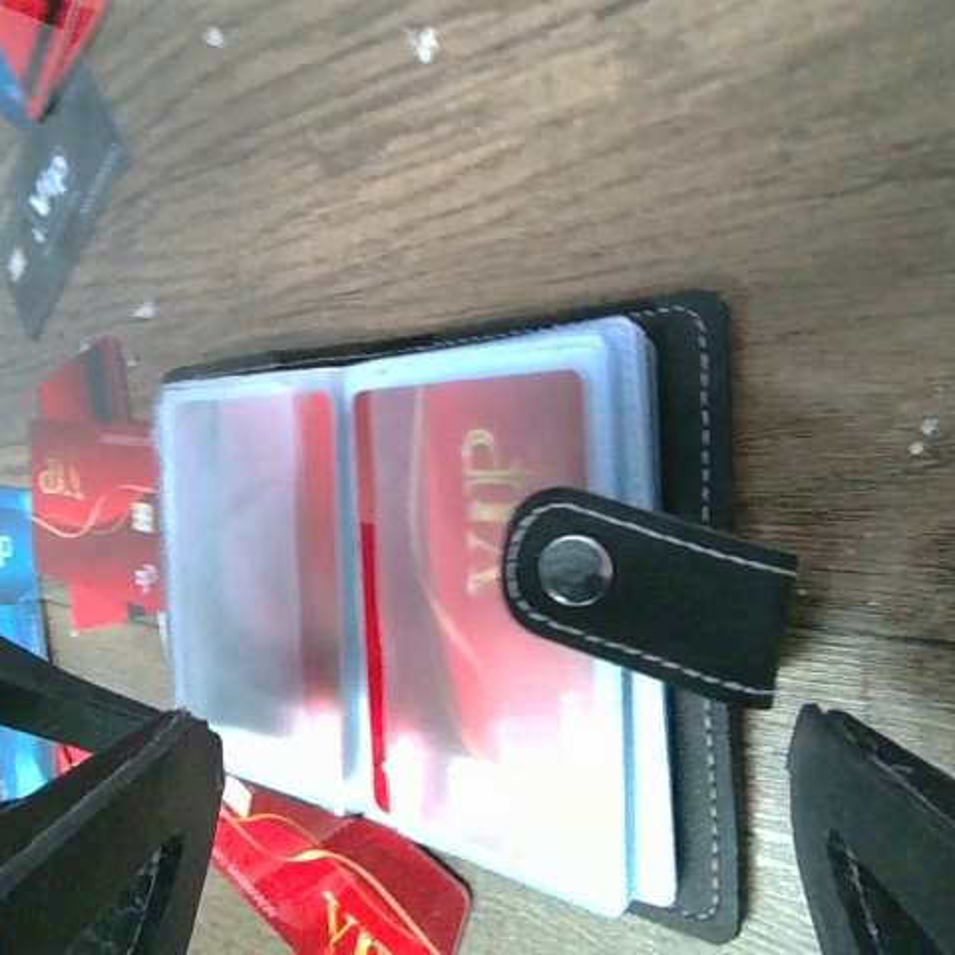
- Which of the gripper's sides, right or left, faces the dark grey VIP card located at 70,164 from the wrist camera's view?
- Left.
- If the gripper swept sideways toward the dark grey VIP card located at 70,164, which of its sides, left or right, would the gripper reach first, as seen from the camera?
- Right.
